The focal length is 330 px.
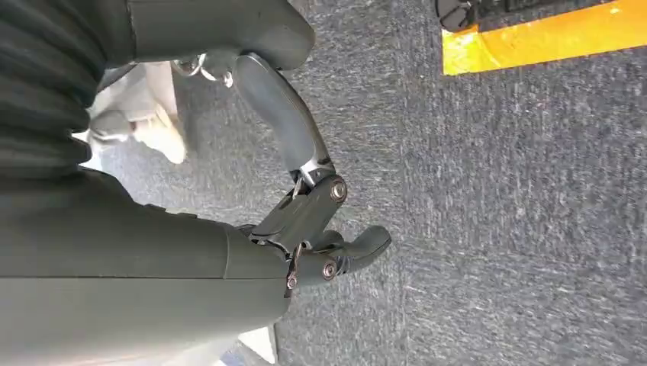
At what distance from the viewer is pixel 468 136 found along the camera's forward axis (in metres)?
0.571

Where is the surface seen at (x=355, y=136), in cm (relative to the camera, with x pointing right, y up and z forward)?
(7.0, 11.0, 73.7)

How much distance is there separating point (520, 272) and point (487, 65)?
35.1 centimetres

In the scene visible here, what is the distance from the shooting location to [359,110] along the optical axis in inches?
28.13

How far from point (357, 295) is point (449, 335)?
9.44 inches

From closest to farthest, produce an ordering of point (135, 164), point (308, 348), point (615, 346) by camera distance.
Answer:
1. point (615, 346)
2. point (308, 348)
3. point (135, 164)

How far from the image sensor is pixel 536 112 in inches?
19.47

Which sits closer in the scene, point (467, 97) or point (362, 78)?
point (467, 97)

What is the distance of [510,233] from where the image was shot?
0.557 metres

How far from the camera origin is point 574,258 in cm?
50.1

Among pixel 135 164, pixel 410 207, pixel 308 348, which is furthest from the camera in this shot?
pixel 135 164

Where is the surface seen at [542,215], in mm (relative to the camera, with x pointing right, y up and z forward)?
(347, -48, 519)

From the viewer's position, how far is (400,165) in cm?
67.2

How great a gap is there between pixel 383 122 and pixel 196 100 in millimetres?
800

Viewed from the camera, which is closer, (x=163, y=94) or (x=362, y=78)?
(x=362, y=78)

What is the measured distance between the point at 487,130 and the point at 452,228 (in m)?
0.193

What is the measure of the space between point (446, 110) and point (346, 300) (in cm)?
54.4

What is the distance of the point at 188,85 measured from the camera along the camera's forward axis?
1.210m

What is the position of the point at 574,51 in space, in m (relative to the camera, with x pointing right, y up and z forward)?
(0.345, 0.185, 0.451)

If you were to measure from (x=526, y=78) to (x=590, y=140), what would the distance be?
125 millimetres

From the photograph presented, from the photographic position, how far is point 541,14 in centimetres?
46.4

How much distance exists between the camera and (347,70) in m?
0.713

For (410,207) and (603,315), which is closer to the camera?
(603,315)
